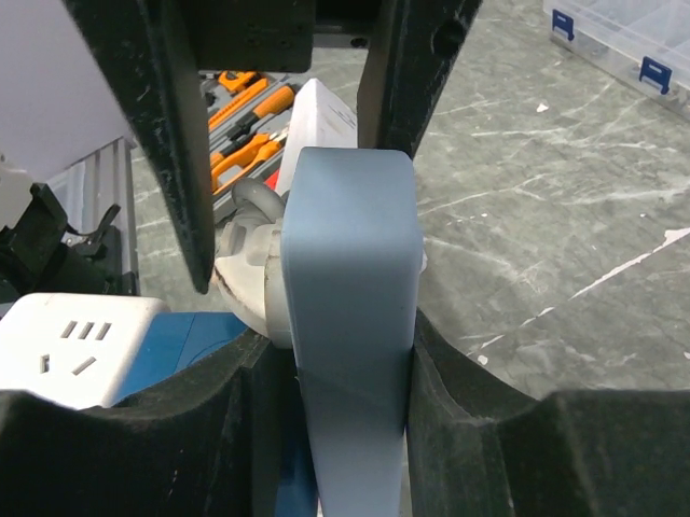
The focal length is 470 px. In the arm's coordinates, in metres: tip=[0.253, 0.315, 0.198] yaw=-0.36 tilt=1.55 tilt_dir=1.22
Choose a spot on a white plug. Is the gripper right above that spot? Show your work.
White plug: at (56, 352)
Going straight down, the gripper lands at: (347, 315)
Gap right in the picture ≈ -0.097 m
Gap up in the picture ≈ -0.007 m
Picture right, in the arm's axes = (cos(yaw), sin(yaw)) = (cos(-0.36), sin(-0.36)) = (0.936, -0.352)
Picture up, in the arm's axes = (-sin(yaw), cos(yaw)) = (0.352, 0.936)
Move = gap right × picture right + gap up × picture up = -0.097 × (0.936, -0.352) + (-0.007) × (0.352, 0.936) = (-0.093, 0.028) m
Target = tip + move = (0.253, 0.315) + (-0.093, 0.028) = (0.160, 0.343) m
Distance to move = √((-0.093)² + 0.028²) = 0.097 m
Lined up (within 0.02 m)? 0.097 ≥ 0.02, so no
